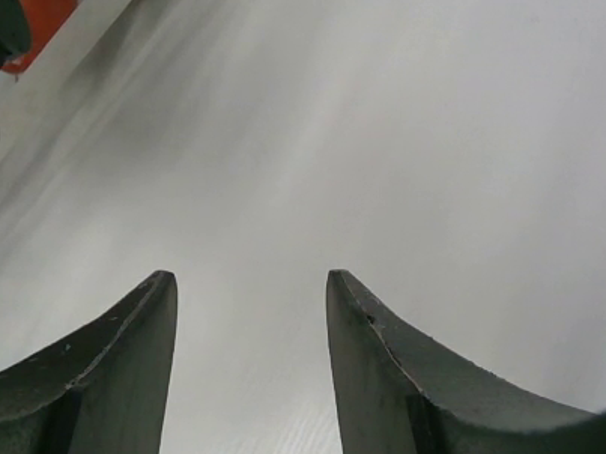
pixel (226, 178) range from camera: 391 millimeters
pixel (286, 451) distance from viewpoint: 302 millimeters
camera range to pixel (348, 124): 356 millimeters
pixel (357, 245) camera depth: 323 millimeters
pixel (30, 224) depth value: 488 millimeters
